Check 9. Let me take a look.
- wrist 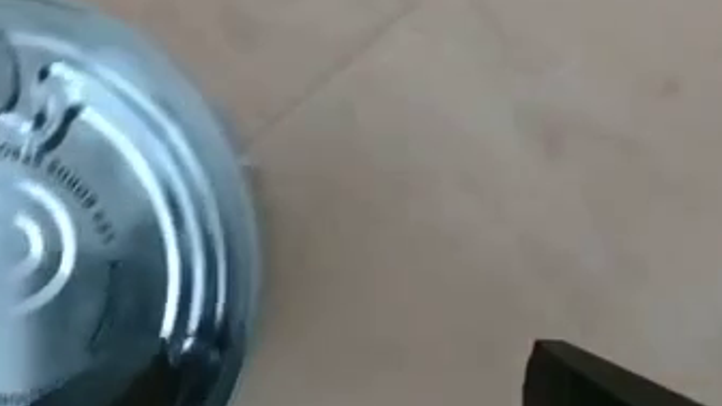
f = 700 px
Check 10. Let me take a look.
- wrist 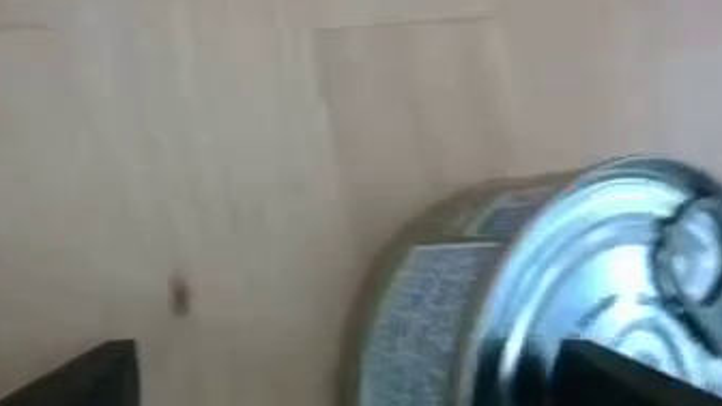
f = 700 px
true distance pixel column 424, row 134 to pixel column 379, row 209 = 1.8 centimetres.
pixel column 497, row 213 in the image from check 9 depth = 12.4 centimetres.
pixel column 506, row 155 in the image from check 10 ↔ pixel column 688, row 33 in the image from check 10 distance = 7.1 centimetres.
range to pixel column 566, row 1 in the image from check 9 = 12.1 centimetres.
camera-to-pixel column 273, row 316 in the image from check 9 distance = 12.5 centimetres.
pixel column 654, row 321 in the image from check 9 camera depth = 12.6 centimetres.
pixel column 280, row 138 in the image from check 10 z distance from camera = 12.0 centimetres.
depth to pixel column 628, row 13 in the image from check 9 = 12.2 centimetres.
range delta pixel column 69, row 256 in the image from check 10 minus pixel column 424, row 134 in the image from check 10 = -3.9 centimetres.
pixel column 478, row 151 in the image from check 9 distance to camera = 12.3 centimetres.
